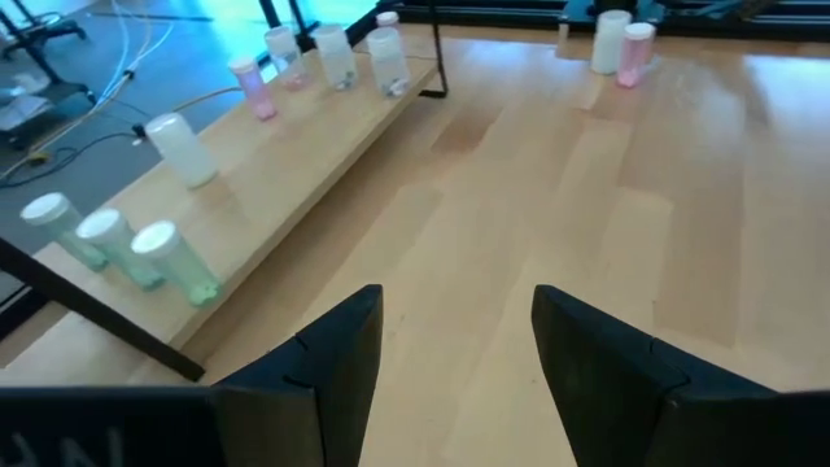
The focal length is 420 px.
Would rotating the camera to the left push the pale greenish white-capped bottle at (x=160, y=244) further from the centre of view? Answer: No.
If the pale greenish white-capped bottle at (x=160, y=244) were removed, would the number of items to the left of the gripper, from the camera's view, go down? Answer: Yes.
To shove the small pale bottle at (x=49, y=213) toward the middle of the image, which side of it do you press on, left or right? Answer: Left.
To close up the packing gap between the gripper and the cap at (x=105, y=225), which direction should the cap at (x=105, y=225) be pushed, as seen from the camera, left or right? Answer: Right.
